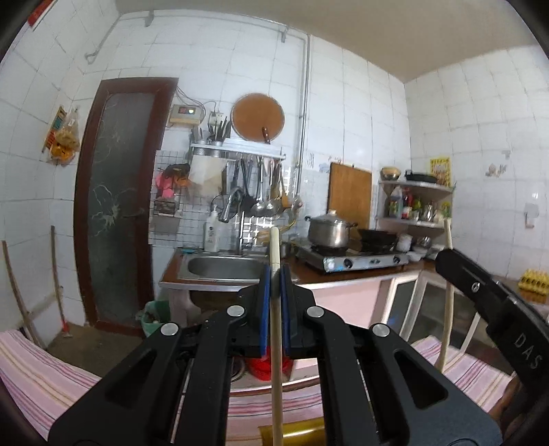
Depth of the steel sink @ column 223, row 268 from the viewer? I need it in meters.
0.979
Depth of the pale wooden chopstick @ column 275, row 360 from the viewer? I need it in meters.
0.097
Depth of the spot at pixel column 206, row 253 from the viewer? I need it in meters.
1.185
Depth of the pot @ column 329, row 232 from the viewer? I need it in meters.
1.105
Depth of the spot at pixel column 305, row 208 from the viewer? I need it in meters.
1.457
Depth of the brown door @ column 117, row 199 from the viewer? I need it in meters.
1.093
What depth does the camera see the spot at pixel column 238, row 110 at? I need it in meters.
1.261
